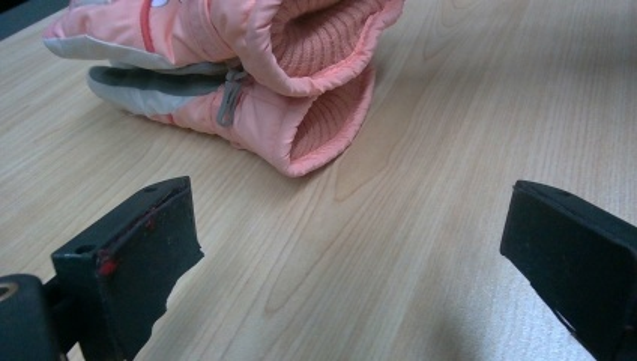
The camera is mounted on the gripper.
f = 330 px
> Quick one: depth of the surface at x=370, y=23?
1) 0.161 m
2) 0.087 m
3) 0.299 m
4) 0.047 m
1
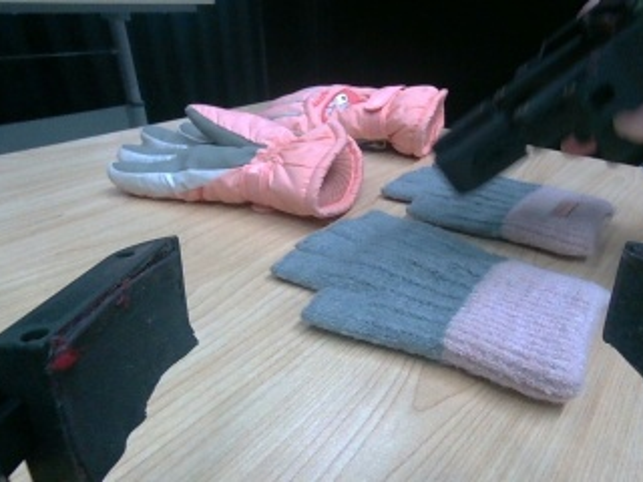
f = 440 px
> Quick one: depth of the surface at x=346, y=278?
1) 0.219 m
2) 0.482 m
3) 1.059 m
1
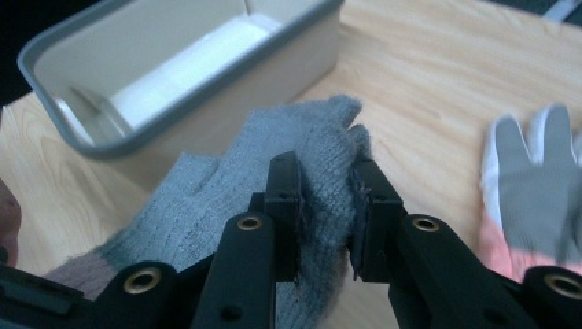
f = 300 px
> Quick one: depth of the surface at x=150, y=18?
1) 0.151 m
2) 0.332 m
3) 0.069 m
2
